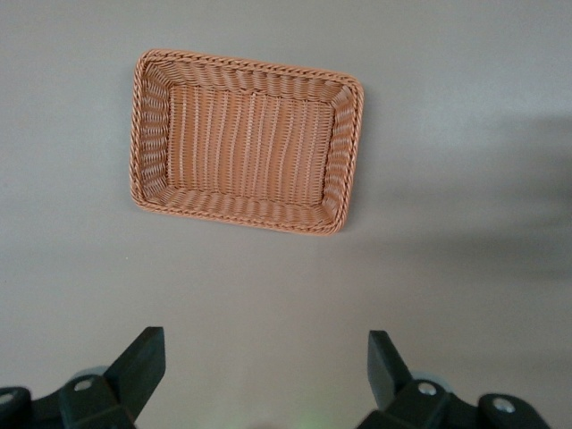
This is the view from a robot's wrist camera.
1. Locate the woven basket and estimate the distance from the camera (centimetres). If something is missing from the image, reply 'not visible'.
(150, 134), 55.2cm
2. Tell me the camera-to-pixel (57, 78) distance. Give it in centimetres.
About 57.8cm
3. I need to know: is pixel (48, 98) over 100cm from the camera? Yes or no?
No
